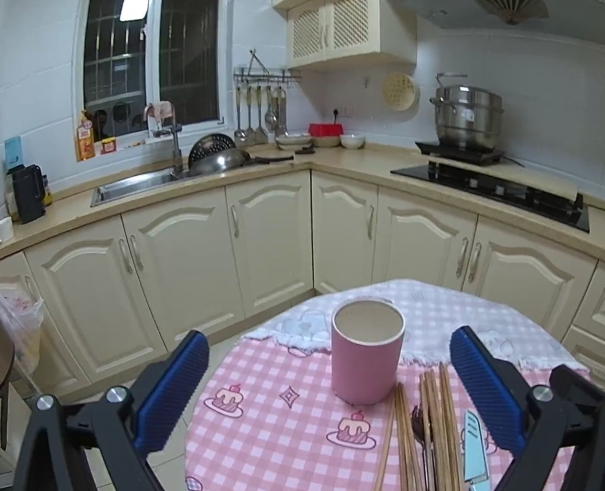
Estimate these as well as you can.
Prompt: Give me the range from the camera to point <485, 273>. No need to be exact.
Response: It's roughly 79 centimetres from the lens.

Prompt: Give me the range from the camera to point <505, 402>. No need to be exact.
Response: It's roughly 6 centimetres from the lens.

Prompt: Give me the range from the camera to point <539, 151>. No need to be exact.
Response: It's roughly 92 centimetres from the lens.

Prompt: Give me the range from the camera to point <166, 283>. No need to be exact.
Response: It's roughly 109 centimetres from the lens.

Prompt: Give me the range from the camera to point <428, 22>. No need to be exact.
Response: It's roughly 109 centimetres from the lens.

